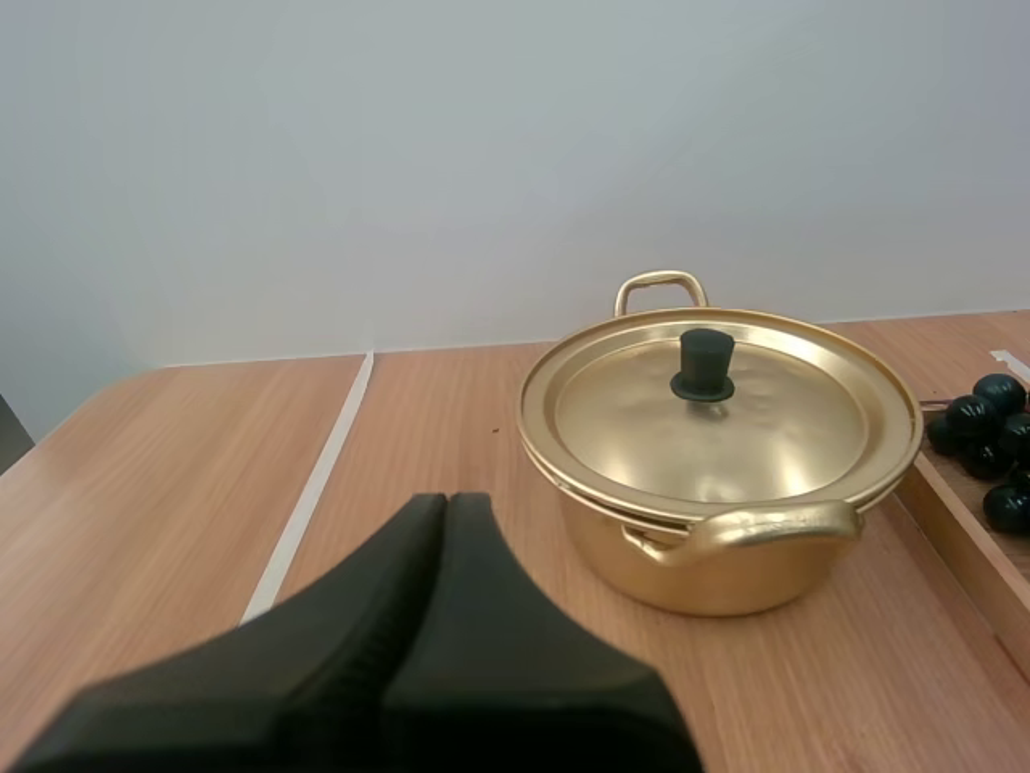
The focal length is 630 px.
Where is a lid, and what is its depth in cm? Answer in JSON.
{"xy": [678, 414], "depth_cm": 26.7}
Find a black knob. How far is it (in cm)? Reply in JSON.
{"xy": [705, 350], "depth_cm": 26.5}
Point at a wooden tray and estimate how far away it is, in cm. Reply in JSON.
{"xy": [988, 562], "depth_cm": 25.1}
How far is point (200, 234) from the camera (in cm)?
46.2
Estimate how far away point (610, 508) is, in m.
0.231
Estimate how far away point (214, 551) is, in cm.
32.8
